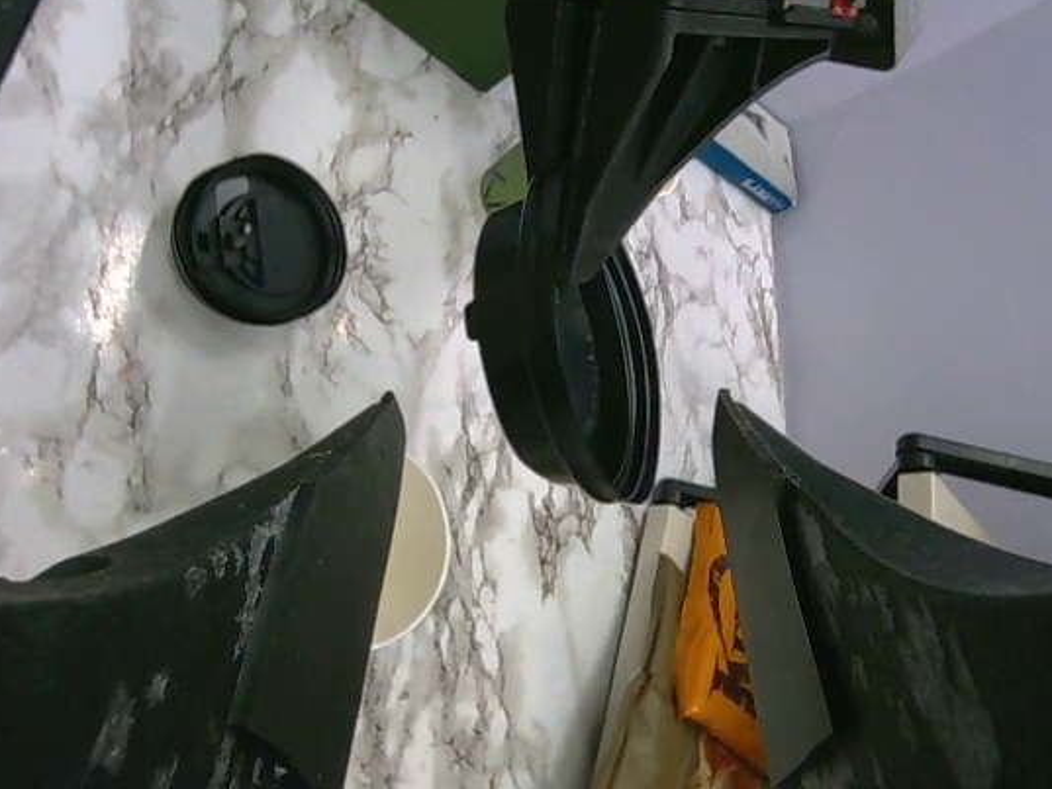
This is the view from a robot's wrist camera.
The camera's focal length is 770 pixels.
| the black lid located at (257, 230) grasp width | 94 millimeters |
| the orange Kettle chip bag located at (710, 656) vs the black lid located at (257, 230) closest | the black lid |
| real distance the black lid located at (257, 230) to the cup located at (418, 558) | 202 millimeters |
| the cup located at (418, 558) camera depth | 355 millimeters |
